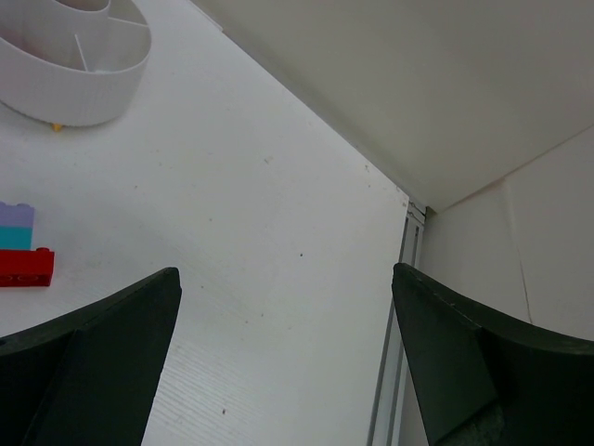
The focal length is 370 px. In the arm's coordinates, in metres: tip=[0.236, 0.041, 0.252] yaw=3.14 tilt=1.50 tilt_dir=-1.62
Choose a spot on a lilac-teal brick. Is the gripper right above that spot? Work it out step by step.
Lilac-teal brick: at (17, 226)
Where the gripper would land: (139, 382)
Offset right in the picture ≈ -0.124 m
Offset up in the picture ≈ 0.095 m
Picture right, in the arm's axes = (cos(yaw), sin(yaw)) = (cos(3.14), sin(3.14)) = (-1.000, 0.002)
Picture up, in the arm's axes = (-sin(yaw), cos(yaw)) = (-0.002, -1.000)
Move = offset right × picture right + offset up × picture up = -0.124 × (-1.000, 0.002) + 0.095 × (-0.002, -1.000) = (0.124, -0.095) m
New position = tip + move = (0.236, 0.041) + (0.124, -0.095) = (0.360, -0.054) m
Distance to move = √(0.124² + (-0.095)²) = 0.156 m
Lined up (within 0.02 m)? 0.156 ≥ 0.02, so no
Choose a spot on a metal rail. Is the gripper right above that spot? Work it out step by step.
Metal rail: at (394, 353)
Where the gripper would land: (139, 382)
Offset right in the picture ≈ 0.334 m
Offset up in the picture ≈ 0.077 m
Picture right, in the arm's axes = (cos(yaw), sin(yaw)) = (cos(3.14), sin(3.14)) = (-1.000, 0.002)
Picture up, in the arm's axes = (-sin(yaw), cos(yaw)) = (-0.002, -1.000)
Move = offset right × picture right + offset up × picture up = 0.334 × (-1.000, 0.002) + 0.077 × (-0.002, -1.000) = (-0.334, -0.076) m
New position = tip + move = (0.236, 0.041) + (-0.334, -0.076) = (-0.098, -0.035) m
Distance to move = √((-0.334)² + (-0.076)²) = 0.343 m
Lined up (within 0.02 m)? 0.343 ≥ 0.02, so no
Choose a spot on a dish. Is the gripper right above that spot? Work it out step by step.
Dish: at (79, 70)
Where the gripper would land: (139, 382)
Offset right in the picture ≈ -0.124 m
Offset up in the picture ≈ 0.212 m
Picture right, in the arm's axes = (cos(yaw), sin(yaw)) = (cos(3.14), sin(3.14)) = (-1.000, 0.002)
Picture up, in the arm's axes = (-sin(yaw), cos(yaw)) = (-0.002, -1.000)
Move = offset right × picture right + offset up × picture up = -0.124 × (-1.000, 0.002) + 0.212 × (-0.002, -1.000) = (0.124, -0.212) m
New position = tip + move = (0.236, 0.041) + (0.124, -0.212) = (0.360, -0.171) m
Distance to move = √(0.124² + (-0.212)²) = 0.246 m
Lined up (within 0.02 m)? 0.246 ≥ 0.02, so no
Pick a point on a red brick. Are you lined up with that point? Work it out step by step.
Red brick: at (27, 266)
Where the gripper would land: (139, 382)
Offset right in the picture ≈ -0.106 m
Offset up in the picture ≈ 0.066 m
Picture right, in the arm's axes = (cos(yaw), sin(yaw)) = (cos(3.14), sin(3.14)) = (-1.000, 0.002)
Picture up, in the arm's axes = (-sin(yaw), cos(yaw)) = (-0.002, -1.000)
Move = offset right × picture right + offset up × picture up = -0.106 × (-1.000, 0.002) + 0.066 × (-0.002, -1.000) = (0.106, -0.066) m
New position = tip + move = (0.236, 0.041) + (0.106, -0.066) = (0.342, -0.025) m
Distance to move = √(0.106² + (-0.066)²) = 0.125 m
Lined up (within 0.02 m)? 0.125 ≥ 0.02, so no
